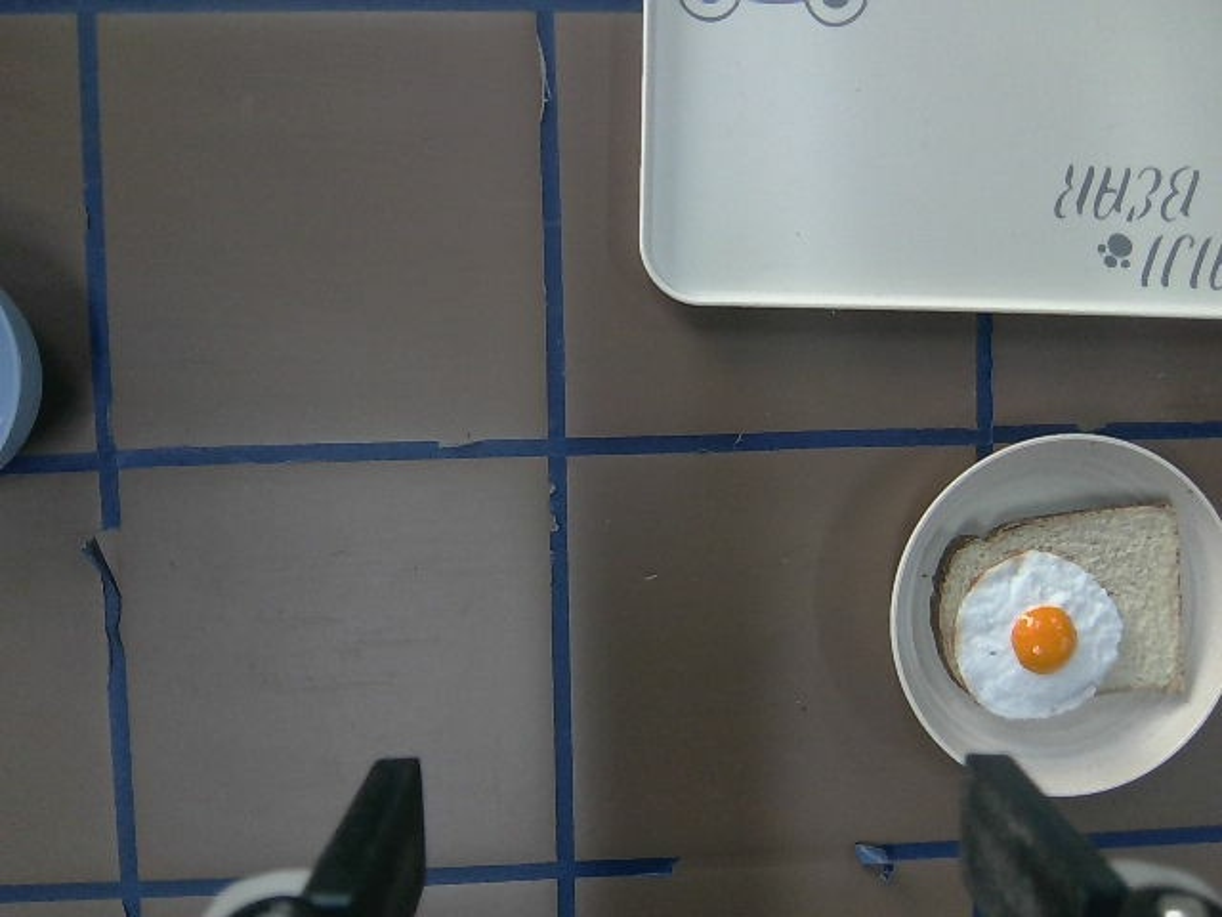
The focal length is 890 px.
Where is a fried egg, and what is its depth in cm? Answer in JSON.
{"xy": [1037, 629], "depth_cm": 47.1}
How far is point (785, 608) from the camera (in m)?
0.495
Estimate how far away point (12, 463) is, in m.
0.469
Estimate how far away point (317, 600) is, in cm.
48.1
